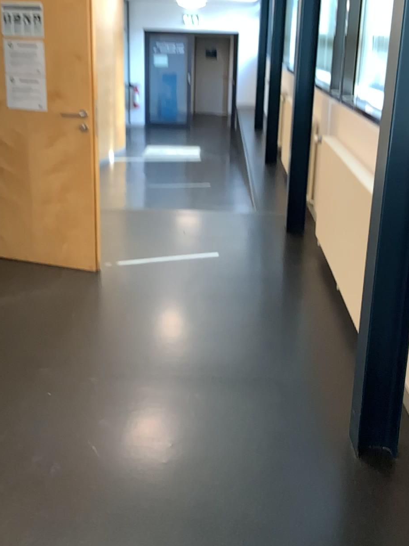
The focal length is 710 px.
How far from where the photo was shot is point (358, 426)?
9.18 ft

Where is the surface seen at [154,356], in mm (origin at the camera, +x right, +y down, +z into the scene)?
(-247, 415, 3554)

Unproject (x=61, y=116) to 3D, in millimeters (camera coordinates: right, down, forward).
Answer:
(-920, -1004, 4543)

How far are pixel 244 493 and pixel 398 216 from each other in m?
1.11

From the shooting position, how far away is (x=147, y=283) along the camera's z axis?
4.55 meters

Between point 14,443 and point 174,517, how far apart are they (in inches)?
29.8

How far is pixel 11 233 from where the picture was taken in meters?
4.95

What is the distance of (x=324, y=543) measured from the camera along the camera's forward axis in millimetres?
2293

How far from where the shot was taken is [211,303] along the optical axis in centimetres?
425

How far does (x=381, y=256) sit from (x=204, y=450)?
1.01 meters

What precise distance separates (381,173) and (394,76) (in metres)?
0.33

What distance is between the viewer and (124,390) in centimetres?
323

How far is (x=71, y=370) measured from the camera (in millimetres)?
3387

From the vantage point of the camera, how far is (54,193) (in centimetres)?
473

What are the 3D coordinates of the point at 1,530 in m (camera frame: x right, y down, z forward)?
(-0.65, 0.82, 2.31)

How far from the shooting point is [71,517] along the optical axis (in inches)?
93.9
